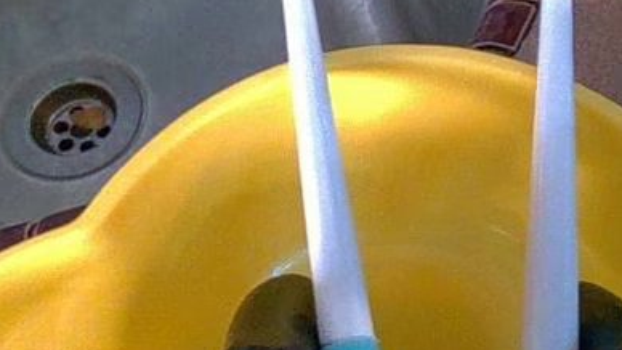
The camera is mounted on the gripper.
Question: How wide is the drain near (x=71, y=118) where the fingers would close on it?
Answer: 8 centimeters

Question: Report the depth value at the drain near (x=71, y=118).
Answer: 38 centimeters

